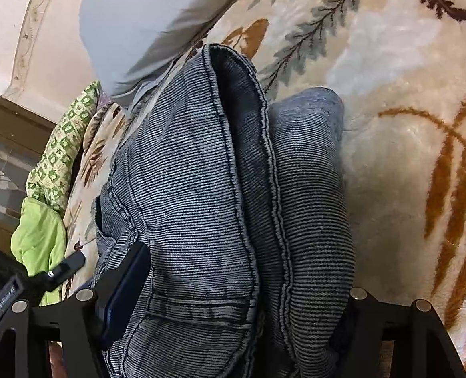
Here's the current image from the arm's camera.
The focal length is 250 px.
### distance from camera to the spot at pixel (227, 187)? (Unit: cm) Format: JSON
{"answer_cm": 9.3}

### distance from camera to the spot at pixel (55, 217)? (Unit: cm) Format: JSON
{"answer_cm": 61.3}

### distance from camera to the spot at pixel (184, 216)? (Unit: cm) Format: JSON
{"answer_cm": 10.1}

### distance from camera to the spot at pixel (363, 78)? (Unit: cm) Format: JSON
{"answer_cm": 13.0}

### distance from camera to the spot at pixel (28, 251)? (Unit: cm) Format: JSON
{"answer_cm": 49.4}

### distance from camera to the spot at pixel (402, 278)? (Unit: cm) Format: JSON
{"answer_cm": 8.1}

